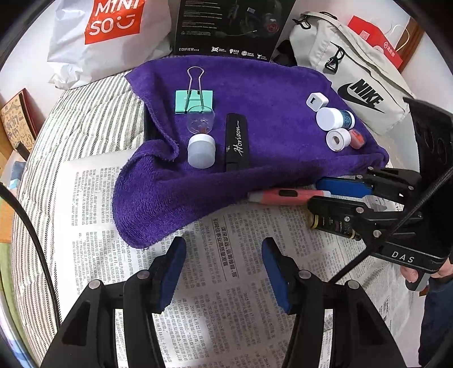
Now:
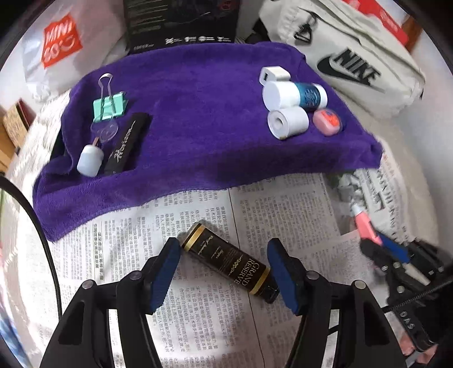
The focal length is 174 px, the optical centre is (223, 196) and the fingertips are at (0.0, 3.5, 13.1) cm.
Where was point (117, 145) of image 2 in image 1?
[227, 141]
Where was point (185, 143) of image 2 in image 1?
[281, 148]
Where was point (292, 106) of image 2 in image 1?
[338, 127]
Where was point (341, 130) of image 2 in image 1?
[364, 145]
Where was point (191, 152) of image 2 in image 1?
[289, 156]
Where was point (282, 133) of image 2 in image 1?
[338, 148]
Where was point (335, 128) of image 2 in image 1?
[361, 144]
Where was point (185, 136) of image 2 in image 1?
[280, 142]
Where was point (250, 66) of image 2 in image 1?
[293, 87]
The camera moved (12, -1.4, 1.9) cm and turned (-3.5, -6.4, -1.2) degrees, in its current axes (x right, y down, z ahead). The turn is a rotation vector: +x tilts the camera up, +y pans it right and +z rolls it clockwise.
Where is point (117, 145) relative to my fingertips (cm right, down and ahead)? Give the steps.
Same point in image 1: (227, 141)
Lens distortion: too large to triangulate
Depth ≈ 12.9 cm
Right of the camera ≈ -9.5 cm
Down from the camera ≈ -4.5 cm
From the fingertips = (right, down, depth) − fingertips = (-9.5, -4.5, 12.9) − (0.0, 3.5, 13.1) = (-9.5, -8.0, -0.2) cm
Between the fingers? no
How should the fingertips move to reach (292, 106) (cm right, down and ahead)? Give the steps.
Same point in image 1: (338, 127)
Lens distortion: too large to triangulate
Depth ≈ 15.3 cm
Right of the camera ≈ 7.1 cm
Down from the camera ≈ -9.4 cm
From the fingertips = (right, down, depth) − fingertips = (7.1, -9.4, 15.3) − (0.0, 3.5, 13.1) = (7.1, -12.9, 2.2) cm
Between the fingers? no
